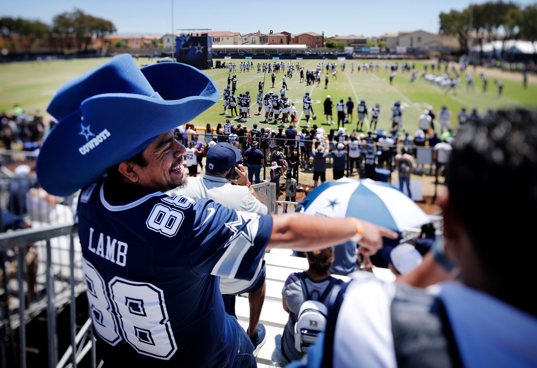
From the lens, the navy baseball cap is about 10.0 ft away.
The distance separating pixel x=196, y=191 and the navy baseball cap near x=223, y=157 is roughly 1.3 ft.
In the comparison between the person holding camera and pixel x=235, y=260, the closer to the camera is pixel x=235, y=260.
From pixel x=158, y=124 to the person holding camera near x=234, y=200 it is 3.5 ft.
From where the picture was taken, pixel x=158, y=124 is about 7.8 ft away.
Pixel x=238, y=47 sits 9.7 ft from the camera.
The scene depth at pixel x=196, y=191 is 10.8 ft.
From pixel x=238, y=47 to pixel x=235, y=260 it is 4.8 ft.
